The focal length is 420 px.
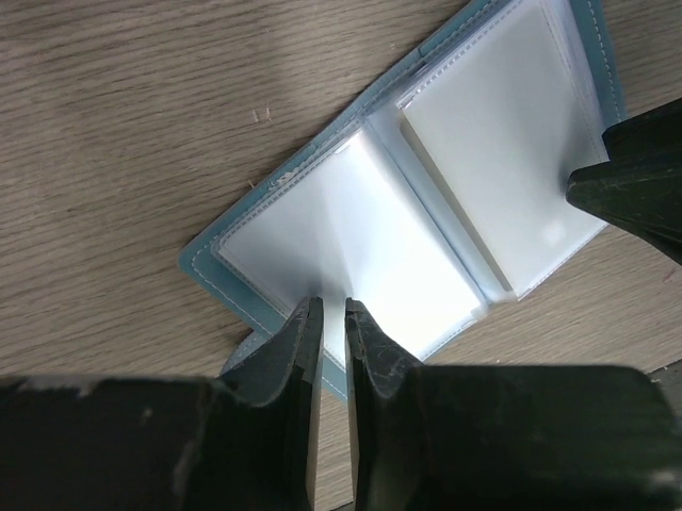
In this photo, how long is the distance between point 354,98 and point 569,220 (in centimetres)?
9.4

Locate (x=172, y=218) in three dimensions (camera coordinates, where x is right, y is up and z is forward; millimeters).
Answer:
(-53, 12, 130)

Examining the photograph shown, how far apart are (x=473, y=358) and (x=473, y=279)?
0.162 ft

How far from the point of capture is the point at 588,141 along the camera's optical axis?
147mm

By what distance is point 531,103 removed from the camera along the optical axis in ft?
0.44

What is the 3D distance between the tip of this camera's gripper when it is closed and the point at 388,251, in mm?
28

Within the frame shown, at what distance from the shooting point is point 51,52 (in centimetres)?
10.4

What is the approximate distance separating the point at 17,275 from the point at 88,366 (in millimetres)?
39

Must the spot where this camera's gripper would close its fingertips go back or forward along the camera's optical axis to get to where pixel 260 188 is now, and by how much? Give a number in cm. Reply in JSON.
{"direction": "back", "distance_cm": 1.8}

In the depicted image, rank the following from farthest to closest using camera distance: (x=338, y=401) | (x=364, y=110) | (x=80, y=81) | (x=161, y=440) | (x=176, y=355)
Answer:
(x=338, y=401) → (x=176, y=355) → (x=364, y=110) → (x=80, y=81) → (x=161, y=440)

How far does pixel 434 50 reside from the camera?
5.05 inches

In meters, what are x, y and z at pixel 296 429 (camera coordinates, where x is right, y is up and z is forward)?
(-0.007, -0.025, 0.060)

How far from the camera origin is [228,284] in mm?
140

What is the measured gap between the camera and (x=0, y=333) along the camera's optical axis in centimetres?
13.0

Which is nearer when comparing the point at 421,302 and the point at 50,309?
the point at 50,309

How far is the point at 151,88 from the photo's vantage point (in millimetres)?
114

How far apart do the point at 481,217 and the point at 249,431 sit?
0.12 m

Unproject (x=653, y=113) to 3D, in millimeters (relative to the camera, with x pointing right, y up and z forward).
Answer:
(100, 47, 133)

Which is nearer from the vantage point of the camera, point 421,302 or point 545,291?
point 421,302

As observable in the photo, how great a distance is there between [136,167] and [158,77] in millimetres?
26

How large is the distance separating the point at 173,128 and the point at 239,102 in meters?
0.02

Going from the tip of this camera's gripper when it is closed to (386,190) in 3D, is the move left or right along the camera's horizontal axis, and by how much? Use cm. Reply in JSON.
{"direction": "right", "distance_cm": 1.8}

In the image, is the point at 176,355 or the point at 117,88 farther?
the point at 176,355

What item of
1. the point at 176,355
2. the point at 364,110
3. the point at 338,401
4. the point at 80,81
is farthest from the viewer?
the point at 338,401

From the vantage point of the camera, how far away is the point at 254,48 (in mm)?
116

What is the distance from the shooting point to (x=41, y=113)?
0.357 feet

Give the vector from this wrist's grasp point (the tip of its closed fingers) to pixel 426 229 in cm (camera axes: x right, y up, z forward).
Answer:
(3.4, 2.8, 0.0)
